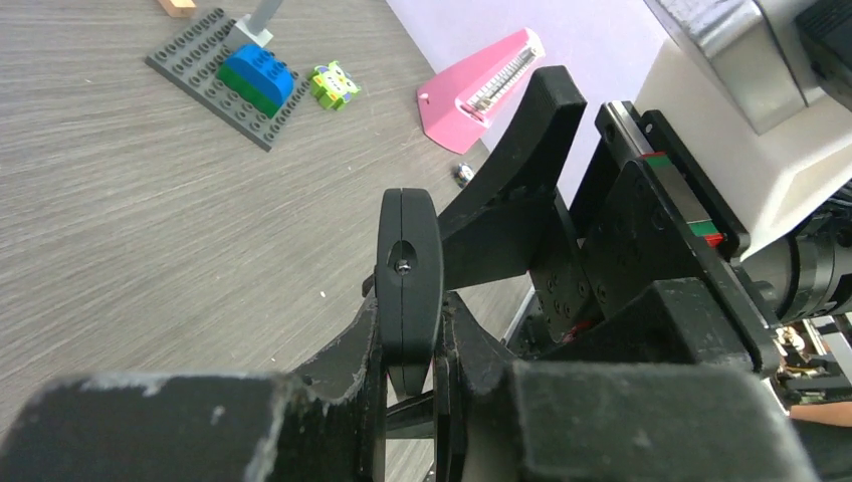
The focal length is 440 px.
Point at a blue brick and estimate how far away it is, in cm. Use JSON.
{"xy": [252, 62], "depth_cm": 40.8}
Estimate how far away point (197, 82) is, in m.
0.398
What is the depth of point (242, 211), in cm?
38.6
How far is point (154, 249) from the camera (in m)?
0.318
